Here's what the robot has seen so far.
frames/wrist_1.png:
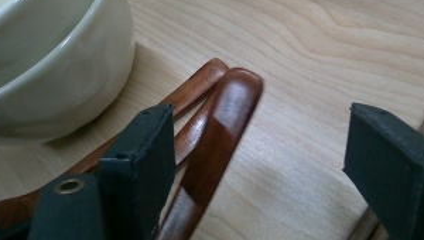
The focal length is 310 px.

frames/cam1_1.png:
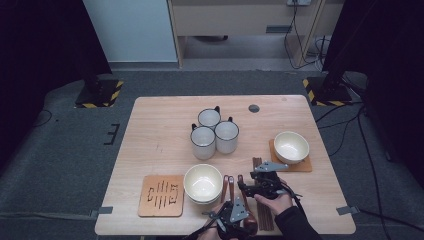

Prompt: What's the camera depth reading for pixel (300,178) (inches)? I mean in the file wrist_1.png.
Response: 5.3

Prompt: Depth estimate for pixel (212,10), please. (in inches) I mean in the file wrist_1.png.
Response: 7.9

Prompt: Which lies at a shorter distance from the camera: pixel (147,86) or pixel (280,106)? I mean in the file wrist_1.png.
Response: pixel (280,106)

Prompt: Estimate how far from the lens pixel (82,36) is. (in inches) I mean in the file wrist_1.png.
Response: 4.8

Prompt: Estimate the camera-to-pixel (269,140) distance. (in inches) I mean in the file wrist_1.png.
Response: 5.8

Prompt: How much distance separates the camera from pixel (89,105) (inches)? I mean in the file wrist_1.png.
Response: 6.0

